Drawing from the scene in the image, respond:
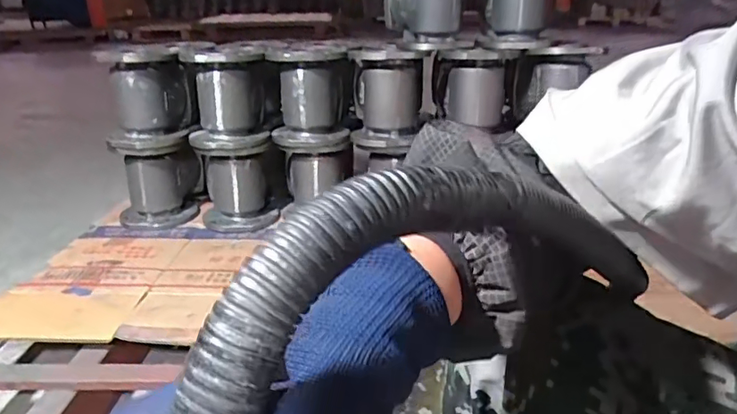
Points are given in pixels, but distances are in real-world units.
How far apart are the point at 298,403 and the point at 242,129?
3.603 ft

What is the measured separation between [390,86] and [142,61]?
52.6cm

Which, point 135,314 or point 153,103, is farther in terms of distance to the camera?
point 153,103

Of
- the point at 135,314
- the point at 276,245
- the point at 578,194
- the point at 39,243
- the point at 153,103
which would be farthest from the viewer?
the point at 39,243

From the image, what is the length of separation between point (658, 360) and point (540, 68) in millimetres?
925

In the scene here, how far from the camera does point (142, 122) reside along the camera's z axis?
114.4 cm

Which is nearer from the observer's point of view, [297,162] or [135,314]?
[135,314]

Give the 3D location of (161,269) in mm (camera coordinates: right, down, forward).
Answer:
(-411, 123, 1059)

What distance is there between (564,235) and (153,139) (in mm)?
1083

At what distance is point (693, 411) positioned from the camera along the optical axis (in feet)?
1.076

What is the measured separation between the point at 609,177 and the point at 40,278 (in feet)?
3.592

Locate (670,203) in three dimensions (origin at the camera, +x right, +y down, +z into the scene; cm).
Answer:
(14.0, -0.1, 24.7)

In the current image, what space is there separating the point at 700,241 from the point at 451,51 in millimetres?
955

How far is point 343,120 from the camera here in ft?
4.328

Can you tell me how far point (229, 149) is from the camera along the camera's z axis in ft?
3.739

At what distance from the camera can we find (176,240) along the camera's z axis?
3.831 feet

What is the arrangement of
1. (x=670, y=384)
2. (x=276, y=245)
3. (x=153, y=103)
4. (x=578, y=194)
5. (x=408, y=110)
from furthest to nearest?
(x=408, y=110) → (x=153, y=103) → (x=670, y=384) → (x=578, y=194) → (x=276, y=245)

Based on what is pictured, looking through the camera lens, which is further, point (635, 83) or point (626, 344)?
point (626, 344)

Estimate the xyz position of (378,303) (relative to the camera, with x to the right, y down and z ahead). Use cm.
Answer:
(0.4, 3.4, 18.6)

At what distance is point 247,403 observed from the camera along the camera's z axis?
0.414 feet

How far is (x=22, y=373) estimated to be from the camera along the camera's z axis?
0.786 metres

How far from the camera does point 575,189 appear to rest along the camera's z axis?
0.272 m

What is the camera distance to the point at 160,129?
116.9cm
